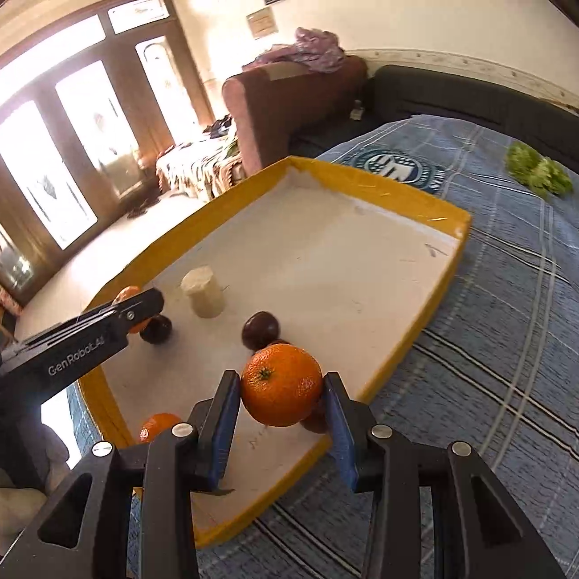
<question>I'd like the real length of the pale peeled fruit, please. In centimeters, please. Return JSON.</question>
<answer>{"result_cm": 4.3}</answer>
<question>Does the width of the pale peeled fruit exceed 6 cm? Return JSON.</question>
<answer>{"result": false}</answer>
<question>Guess how far the pale peeled fruit is from the lens. In centimeters, please. Return JSON.</question>
<answer>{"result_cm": 20.5}</answer>
